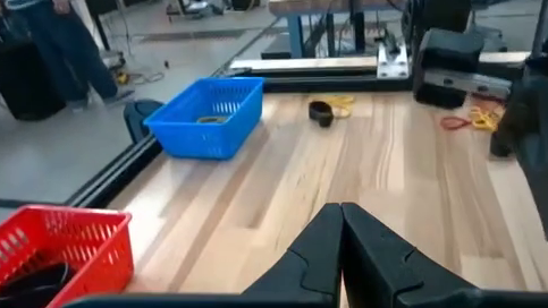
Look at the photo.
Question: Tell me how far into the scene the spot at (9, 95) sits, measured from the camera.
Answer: Approximately 310.1 cm.

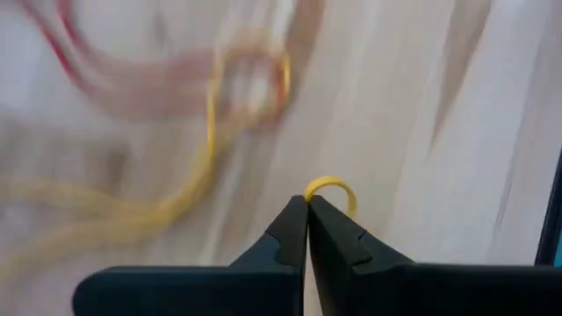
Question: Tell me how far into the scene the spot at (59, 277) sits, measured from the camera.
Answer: Approximately 10.6 cm.

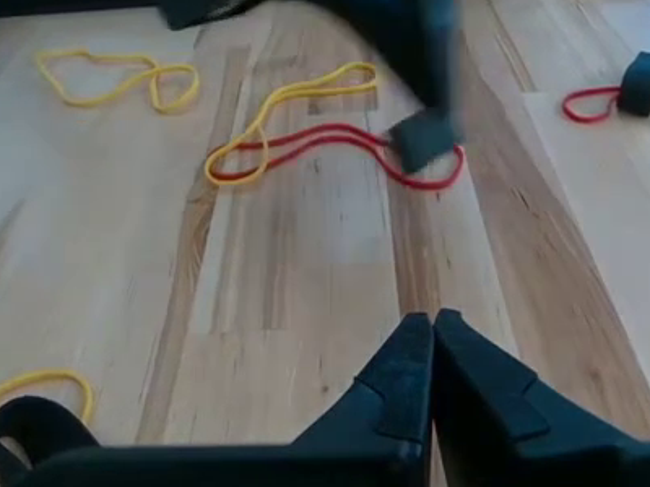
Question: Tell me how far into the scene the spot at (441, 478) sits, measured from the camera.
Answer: Approximately 16.9 cm.

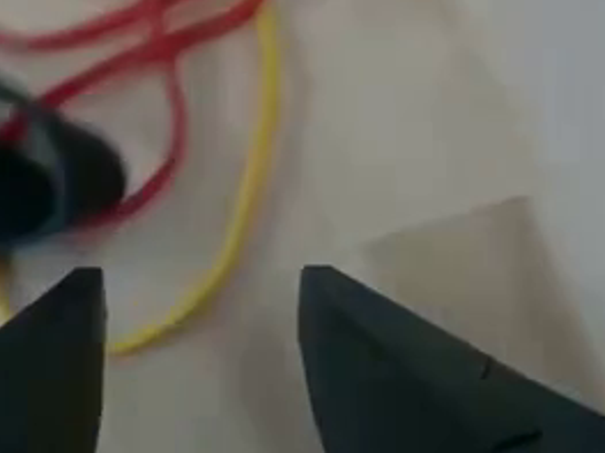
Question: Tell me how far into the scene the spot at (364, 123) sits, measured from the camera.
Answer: Approximately 14.1 cm.

